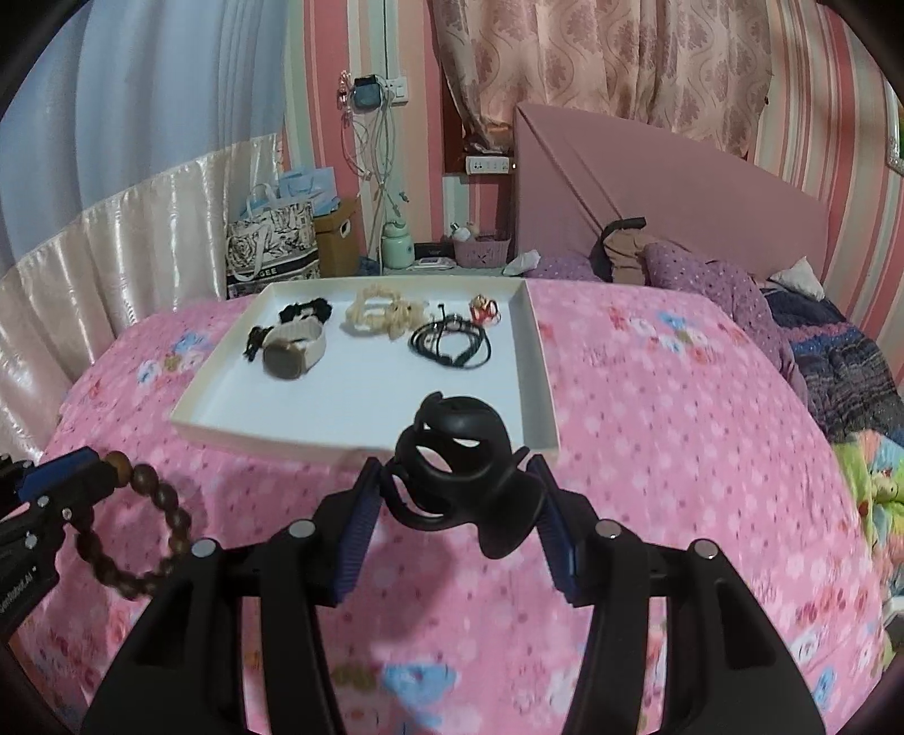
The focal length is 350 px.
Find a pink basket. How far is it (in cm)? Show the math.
Pixel: (481, 251)
Opposite edges: (454, 251), (507, 251)
Span in the image = 507 − 454 = 53 px
Actual span ≈ 17.9 cm
Distance = focal length × actual span / span in the image = 350 × 17.9 / 53 = 118.2 cm
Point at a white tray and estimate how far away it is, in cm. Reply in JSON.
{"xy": [350, 409], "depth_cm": 29.2}
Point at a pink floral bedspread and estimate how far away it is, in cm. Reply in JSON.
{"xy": [685, 437], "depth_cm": 25.0}
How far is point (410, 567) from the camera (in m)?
0.19
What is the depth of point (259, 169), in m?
0.92
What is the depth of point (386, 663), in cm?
14.4
